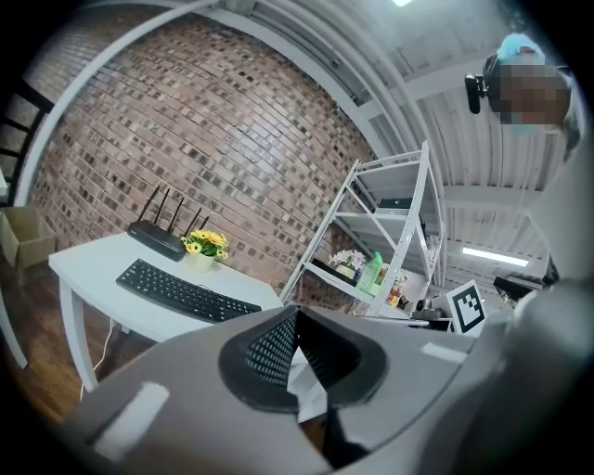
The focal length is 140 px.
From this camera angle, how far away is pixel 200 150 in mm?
618

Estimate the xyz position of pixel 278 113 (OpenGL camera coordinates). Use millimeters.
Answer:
(-111, 840, -772)

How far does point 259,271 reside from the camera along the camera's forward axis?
88.4 cm

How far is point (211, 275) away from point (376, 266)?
0.80 metres

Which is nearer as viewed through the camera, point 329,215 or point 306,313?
point 306,313

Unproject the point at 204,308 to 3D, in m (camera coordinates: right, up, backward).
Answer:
(-0.242, -0.193, -0.312)

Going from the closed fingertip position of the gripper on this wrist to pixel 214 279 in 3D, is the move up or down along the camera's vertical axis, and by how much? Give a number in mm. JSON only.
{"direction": "down", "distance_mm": 134}

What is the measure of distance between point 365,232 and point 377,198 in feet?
1.48

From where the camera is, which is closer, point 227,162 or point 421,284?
point 227,162

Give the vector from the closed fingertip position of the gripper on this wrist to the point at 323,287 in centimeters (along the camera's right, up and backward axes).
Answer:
(23.8, -38.9, -105.7)

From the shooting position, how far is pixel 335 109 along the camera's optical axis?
966mm

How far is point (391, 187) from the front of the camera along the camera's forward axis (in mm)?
972

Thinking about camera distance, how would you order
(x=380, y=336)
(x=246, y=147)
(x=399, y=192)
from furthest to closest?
(x=399, y=192) → (x=246, y=147) → (x=380, y=336)

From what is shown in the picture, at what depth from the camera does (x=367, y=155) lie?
3.956 ft

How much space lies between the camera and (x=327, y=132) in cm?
96.2

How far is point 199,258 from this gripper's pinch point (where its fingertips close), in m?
0.56

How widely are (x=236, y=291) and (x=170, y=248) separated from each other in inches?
12.69

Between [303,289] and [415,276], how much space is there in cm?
257.6

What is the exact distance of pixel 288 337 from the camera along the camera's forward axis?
85mm

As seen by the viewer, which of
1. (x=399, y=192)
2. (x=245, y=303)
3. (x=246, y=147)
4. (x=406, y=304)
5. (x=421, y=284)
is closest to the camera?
(x=245, y=303)

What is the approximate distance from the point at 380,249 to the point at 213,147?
4.731ft

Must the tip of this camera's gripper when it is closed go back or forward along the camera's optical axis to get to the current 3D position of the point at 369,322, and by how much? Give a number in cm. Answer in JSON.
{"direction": "back", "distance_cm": 3.7}

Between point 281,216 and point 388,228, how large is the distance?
66.4 cm

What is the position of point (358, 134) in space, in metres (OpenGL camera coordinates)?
(0.623, 1.007, -1.125)

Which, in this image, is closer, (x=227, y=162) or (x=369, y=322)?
(x=369, y=322)

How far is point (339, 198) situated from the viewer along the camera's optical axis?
102.1 cm

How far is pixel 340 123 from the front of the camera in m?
1.01
